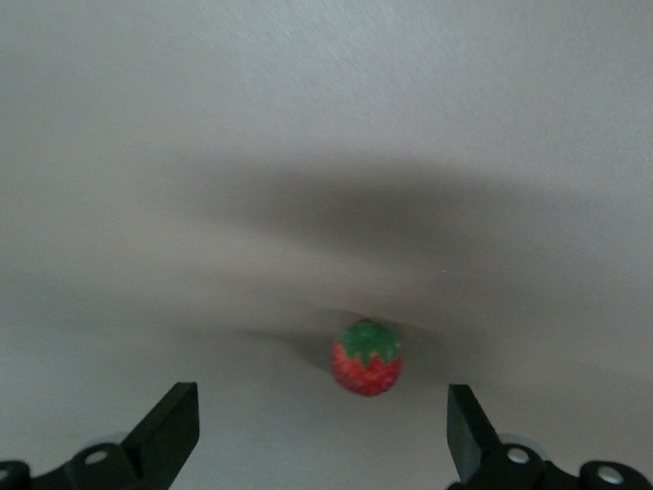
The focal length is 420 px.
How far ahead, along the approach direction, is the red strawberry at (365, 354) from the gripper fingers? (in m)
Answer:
0.019
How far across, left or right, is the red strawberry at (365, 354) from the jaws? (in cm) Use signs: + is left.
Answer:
-1.7
